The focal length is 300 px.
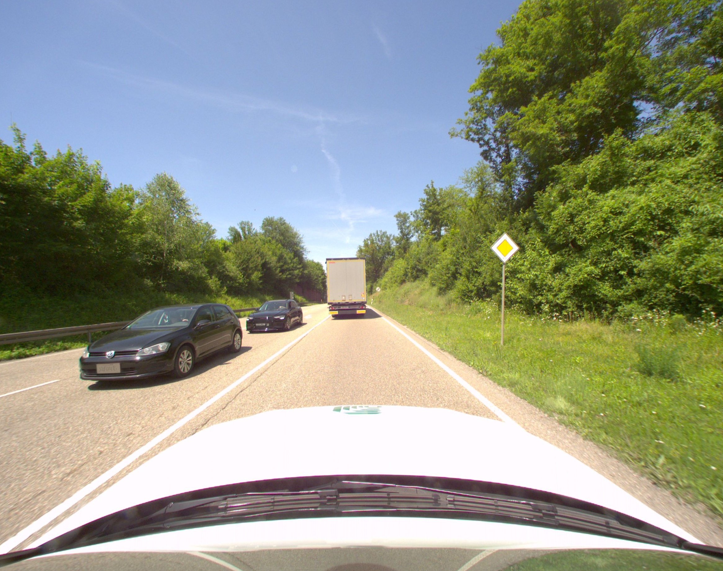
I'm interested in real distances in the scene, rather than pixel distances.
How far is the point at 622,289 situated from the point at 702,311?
1.69 meters

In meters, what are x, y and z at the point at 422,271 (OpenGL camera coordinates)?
(6.21, 1.42, -31.39)

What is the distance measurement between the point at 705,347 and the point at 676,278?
2498mm

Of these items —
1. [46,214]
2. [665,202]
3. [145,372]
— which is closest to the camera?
[145,372]

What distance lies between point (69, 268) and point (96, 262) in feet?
4.35

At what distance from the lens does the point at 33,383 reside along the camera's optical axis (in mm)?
5689

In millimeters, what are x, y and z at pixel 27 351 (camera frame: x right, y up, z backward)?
(-11393, -2214, -9907)

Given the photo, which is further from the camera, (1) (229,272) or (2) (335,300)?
(1) (229,272)

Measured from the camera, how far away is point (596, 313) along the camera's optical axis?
9.02 m

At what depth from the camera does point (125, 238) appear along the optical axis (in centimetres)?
1718

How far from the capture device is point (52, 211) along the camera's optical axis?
1306 centimetres

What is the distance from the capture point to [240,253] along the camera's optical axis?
3951 cm

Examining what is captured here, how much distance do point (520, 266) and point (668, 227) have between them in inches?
183

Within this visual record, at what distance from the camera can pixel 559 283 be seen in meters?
10.7

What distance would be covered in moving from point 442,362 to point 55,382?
7659 mm

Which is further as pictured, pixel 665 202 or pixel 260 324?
pixel 260 324

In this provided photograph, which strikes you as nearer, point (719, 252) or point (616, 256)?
point (719, 252)

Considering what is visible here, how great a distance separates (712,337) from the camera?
5796 millimetres

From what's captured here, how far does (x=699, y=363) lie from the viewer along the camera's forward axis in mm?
4963

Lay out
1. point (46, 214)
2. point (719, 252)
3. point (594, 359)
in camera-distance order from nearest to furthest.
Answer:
1. point (594, 359)
2. point (719, 252)
3. point (46, 214)

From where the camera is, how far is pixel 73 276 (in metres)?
14.9

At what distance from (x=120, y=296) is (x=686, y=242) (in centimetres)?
2435

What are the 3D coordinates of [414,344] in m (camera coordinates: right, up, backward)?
(1.52, -1.70, -8.80)
